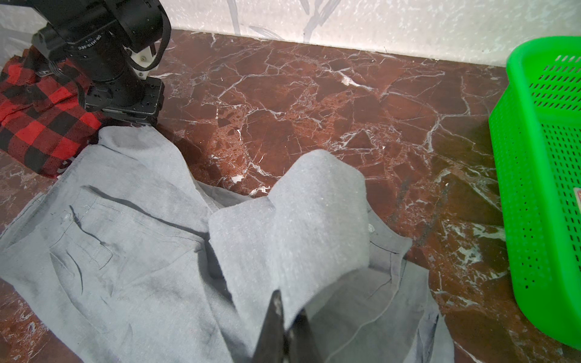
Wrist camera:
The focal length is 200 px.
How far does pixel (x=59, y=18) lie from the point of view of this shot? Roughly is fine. That's 20 cm.
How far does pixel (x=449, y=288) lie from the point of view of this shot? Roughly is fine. That's 25 cm.
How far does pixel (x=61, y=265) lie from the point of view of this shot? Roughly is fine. That's 30 cm.
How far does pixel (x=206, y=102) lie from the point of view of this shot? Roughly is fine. That's 44 cm.
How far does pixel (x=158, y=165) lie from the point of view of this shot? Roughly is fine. That's 35 cm.
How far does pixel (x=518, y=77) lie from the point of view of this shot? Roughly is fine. That's 25 cm.
